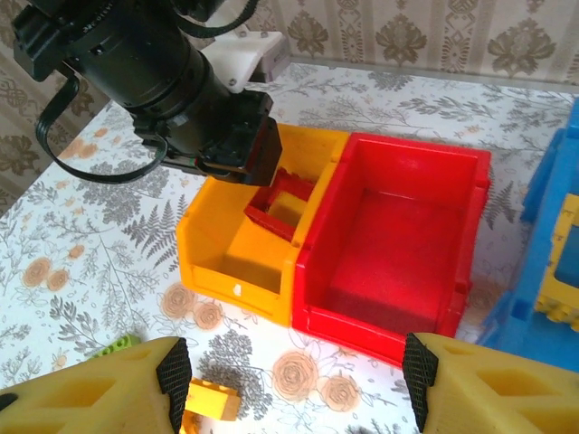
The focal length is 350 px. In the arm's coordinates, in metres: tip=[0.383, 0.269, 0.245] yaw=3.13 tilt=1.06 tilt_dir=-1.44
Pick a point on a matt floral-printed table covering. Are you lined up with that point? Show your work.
Matt floral-printed table covering: at (89, 267)
Where the gripper would land if it went straight down: (365, 419)
Gap right in the image ≈ -0.310 m
Gap up in the image ≈ 0.170 m
Image right, in the arm's axes = (cos(yaw), sin(yaw)) = (cos(3.13), sin(3.13)) = (-1.000, 0.012)
Image up, in the arm's axes = (-sin(yaw), cos(yaw)) = (-0.012, -1.000)
Move = gap right × image right + gap up × image up = -0.310 × (-1.000, 0.012) + 0.170 × (-0.012, -1.000) = (0.308, -0.174) m
Goal = tip + move = (0.383, 0.269) + (0.308, -0.174) = (0.691, 0.095) m
Distance to move = √(0.308² + (-0.174)²) = 0.354 m
Lined up (within 0.02 m)? 0.354 ≥ 0.02, so no
